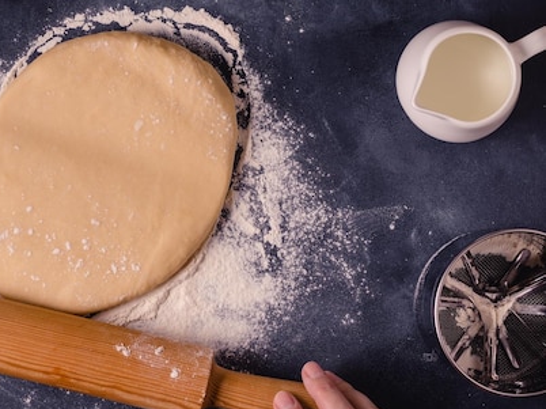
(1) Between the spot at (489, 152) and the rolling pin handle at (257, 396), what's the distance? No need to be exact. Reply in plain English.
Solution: Straight-line distance, the spot at (489, 152) to the rolling pin handle at (257, 396): 276mm.
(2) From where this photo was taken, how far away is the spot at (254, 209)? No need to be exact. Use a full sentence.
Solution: The z-distance from the camera to the spot at (254, 209) is 951mm.
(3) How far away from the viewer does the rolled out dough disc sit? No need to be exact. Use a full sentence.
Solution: Along the camera's viewing axis, the rolled out dough disc is 924mm out.
